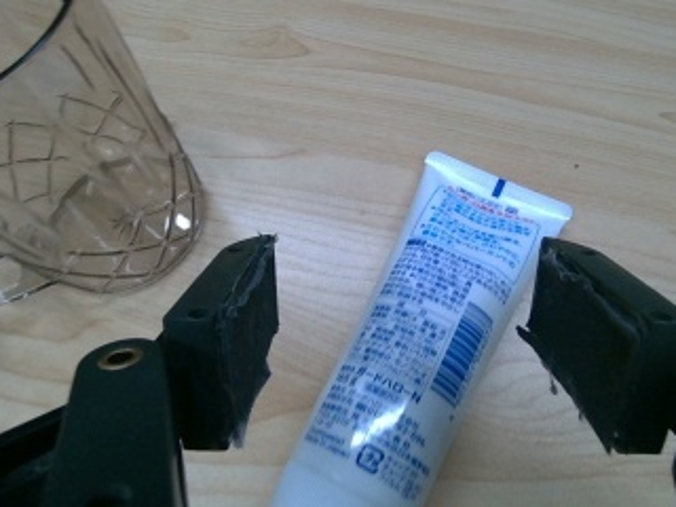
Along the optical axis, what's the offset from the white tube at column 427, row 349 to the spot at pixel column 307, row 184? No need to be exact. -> 3 in.
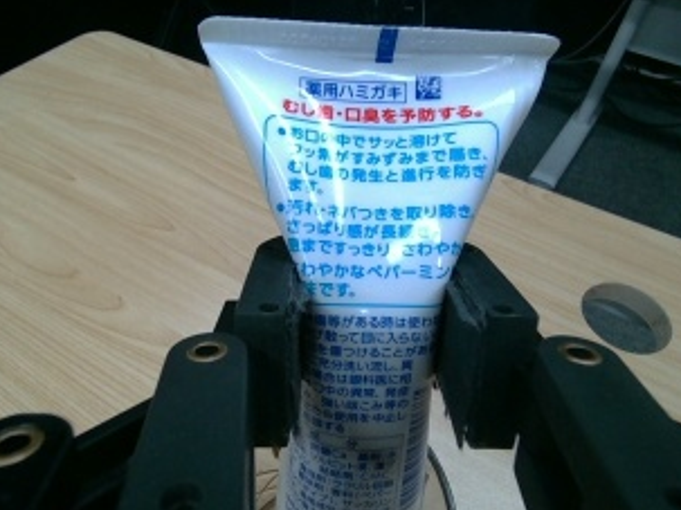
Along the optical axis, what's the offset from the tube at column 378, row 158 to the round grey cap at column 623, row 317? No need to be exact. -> 9 in.
